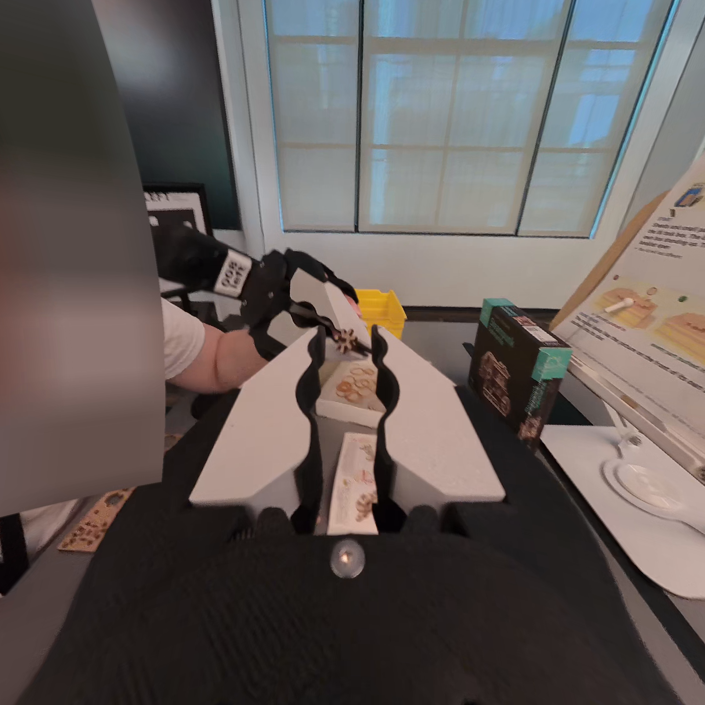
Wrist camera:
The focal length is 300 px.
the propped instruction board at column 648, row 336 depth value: 30.8 centimetres.
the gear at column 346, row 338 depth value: 19.3 centimetres.
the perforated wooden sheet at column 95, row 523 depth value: 32.0 centimetres.
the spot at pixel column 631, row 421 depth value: 28.5 centimetres.
